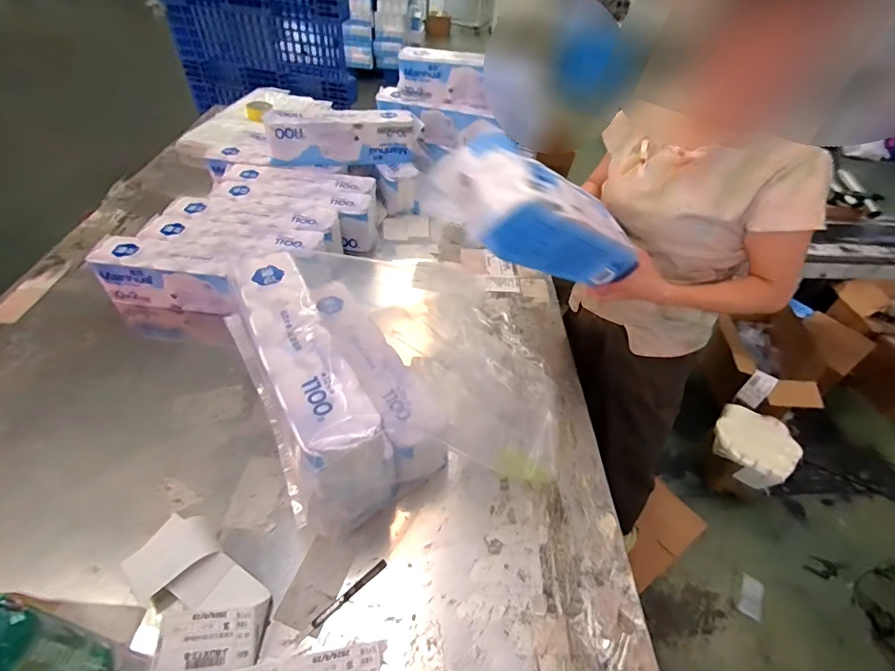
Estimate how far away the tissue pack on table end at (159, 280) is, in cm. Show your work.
Edge pixels: (87, 264), (230, 282)
True size across the view ≈ 35.0 cm
Size in the image = √((230 - 87)² + (282 - 264)²) = 144 px
Focal length ≈ 430 px
Depth = focal length · true size / size in the image = 430 · 35.0 / 144 = 104.5 cm
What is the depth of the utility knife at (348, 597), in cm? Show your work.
Edge pixels: (311, 628), (386, 560)
True size across the view ≈ 15.3 cm
Size in the image = √((386 - 311)² + (628 - 560)²) = 101 px
Depth = focal length · true size / size in the image = 430 · 15.3 / 101 = 65.1 cm
